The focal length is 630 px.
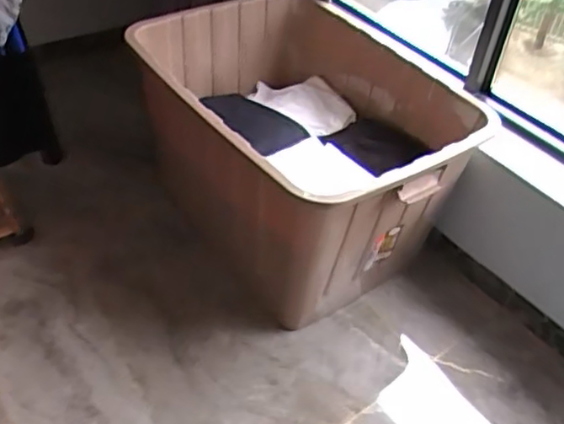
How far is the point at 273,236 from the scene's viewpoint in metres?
1.453

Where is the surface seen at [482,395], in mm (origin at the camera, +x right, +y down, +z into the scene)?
(429, 391, 1350)

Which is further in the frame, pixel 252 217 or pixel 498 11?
pixel 252 217

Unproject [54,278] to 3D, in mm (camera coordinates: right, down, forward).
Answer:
(-520, 151, 1454)

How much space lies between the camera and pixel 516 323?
148.6 centimetres

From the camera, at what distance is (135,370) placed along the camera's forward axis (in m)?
1.333

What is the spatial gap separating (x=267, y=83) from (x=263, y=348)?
0.757m

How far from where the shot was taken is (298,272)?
4.702 ft

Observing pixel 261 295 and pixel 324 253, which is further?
pixel 261 295

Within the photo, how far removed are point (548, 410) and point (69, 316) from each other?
3.541 feet

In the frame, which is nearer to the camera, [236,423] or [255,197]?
[236,423]

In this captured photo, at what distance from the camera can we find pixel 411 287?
1.568 meters

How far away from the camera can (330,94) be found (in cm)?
159.2

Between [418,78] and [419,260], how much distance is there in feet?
1.474

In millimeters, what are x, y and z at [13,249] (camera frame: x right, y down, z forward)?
(-623, 85, 1479)

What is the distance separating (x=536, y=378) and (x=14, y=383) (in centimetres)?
115.0

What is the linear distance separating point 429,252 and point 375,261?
0.181m

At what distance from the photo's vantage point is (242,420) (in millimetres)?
1280

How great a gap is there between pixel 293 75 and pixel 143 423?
98.0 cm

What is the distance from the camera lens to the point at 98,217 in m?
1.719

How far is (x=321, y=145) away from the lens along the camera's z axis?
1423 millimetres
